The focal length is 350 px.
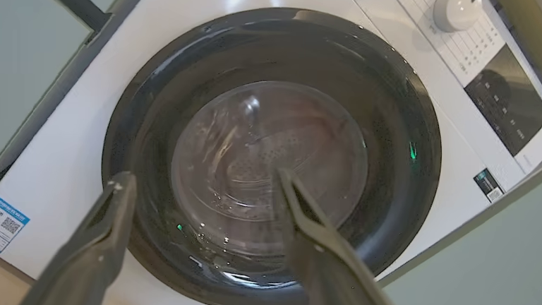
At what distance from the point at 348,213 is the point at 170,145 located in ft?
0.977

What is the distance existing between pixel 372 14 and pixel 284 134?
0.641 ft

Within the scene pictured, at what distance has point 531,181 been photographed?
0.632 metres

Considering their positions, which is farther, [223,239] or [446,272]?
[446,272]

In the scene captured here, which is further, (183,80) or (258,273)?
(258,273)

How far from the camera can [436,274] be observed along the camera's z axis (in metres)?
0.687

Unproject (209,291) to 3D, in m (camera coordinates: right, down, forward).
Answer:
(-0.102, 0.230, 0.570)

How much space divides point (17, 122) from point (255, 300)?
46.9cm

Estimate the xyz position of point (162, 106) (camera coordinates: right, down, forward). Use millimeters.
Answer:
(-143, -61, 440)

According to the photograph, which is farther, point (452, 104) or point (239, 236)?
point (239, 236)

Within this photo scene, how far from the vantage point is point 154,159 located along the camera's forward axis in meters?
0.484

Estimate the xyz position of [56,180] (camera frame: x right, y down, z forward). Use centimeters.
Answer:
(-32.8, 4.4, 48.8)

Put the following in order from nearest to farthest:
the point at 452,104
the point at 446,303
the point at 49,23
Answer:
the point at 49,23 < the point at 452,104 < the point at 446,303

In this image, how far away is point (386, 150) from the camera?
20.63 inches

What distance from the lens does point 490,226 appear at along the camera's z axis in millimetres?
653

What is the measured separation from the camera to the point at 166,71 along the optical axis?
410 mm

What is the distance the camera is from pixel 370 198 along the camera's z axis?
1.833 ft

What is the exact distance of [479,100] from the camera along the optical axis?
53.9cm

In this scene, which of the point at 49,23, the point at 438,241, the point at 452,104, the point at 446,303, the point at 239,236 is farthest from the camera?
the point at 446,303

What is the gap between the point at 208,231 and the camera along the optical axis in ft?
1.833

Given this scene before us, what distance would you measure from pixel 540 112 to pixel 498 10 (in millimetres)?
178

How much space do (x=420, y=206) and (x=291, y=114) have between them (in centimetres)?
23.4

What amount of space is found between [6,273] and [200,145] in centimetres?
44.6
